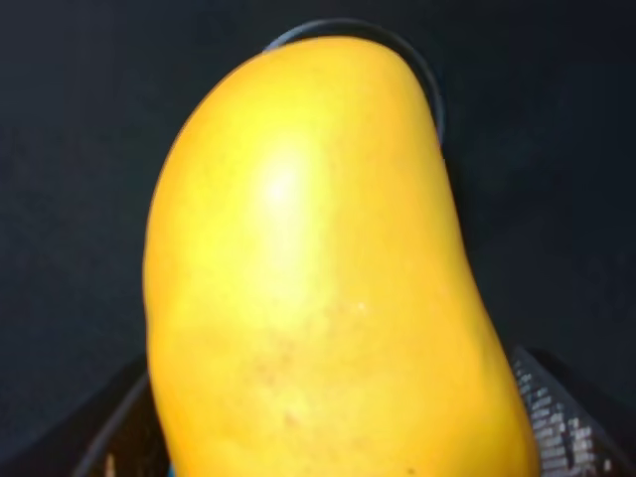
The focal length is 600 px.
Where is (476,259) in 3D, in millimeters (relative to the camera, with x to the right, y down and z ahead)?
(96, 10, 356)

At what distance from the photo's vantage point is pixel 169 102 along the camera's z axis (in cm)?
35.4

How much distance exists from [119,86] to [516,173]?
23.8 cm

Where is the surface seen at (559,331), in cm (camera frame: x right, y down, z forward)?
(14.5, 5.3, 35.7)

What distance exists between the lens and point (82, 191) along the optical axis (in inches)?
14.06

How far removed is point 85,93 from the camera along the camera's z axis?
355mm

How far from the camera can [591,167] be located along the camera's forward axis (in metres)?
0.35

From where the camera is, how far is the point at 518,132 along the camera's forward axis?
0.35 meters

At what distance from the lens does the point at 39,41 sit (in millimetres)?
354

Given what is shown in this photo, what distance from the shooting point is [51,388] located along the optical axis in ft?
1.19

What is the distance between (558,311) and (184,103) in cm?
25.3

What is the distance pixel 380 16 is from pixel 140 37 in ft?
0.46

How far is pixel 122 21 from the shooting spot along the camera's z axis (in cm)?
35.3

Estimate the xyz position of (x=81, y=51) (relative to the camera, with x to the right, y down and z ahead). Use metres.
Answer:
(-0.136, -0.112, 0.354)

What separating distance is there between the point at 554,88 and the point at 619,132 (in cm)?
4.6

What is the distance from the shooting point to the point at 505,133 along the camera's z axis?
35.3cm

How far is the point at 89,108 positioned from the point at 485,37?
0.771 ft

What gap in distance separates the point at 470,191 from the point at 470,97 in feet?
0.18
